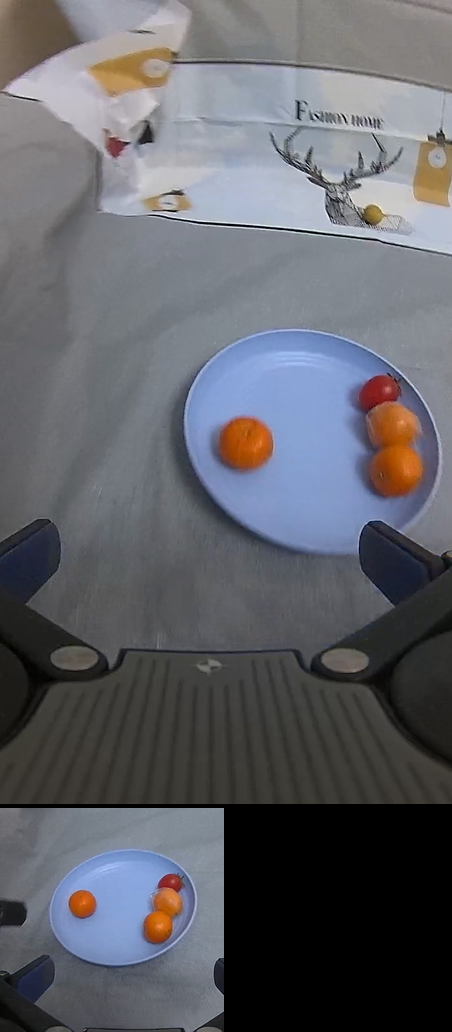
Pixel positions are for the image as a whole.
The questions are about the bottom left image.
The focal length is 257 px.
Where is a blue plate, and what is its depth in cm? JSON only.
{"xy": [116, 874], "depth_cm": 38.9}
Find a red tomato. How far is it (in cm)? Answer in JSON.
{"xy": [171, 881], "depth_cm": 33.9}
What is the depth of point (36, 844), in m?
0.46
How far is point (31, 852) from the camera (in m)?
0.45
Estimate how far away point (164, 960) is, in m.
0.29
